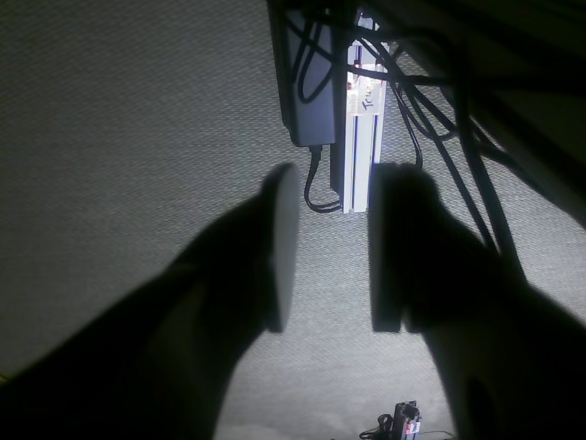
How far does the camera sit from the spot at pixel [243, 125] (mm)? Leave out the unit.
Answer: 650
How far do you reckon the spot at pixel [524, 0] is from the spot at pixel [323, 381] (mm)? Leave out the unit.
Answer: 1157
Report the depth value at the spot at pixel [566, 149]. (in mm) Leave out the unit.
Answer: 133
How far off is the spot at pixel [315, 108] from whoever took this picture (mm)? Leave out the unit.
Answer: 582
